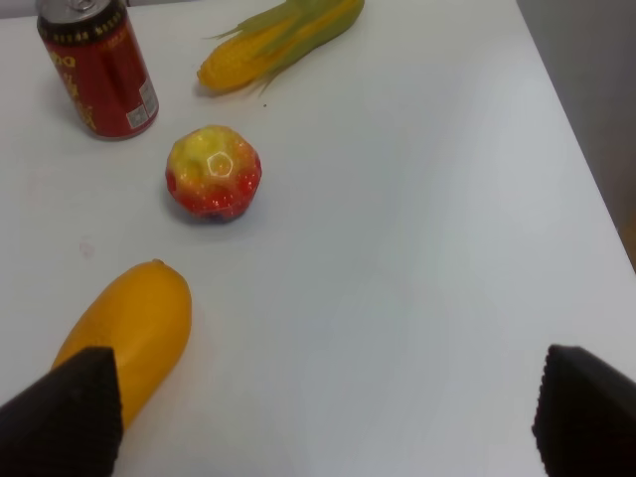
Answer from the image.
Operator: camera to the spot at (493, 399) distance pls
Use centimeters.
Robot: 36.5 centimeters or so.
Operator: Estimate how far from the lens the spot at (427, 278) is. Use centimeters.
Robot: Estimated at 41.7 centimeters.
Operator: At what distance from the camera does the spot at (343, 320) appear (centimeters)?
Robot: The camera is 39.8 centimeters from the spot at (343, 320).
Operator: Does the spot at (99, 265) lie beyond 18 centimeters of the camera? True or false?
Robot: True.
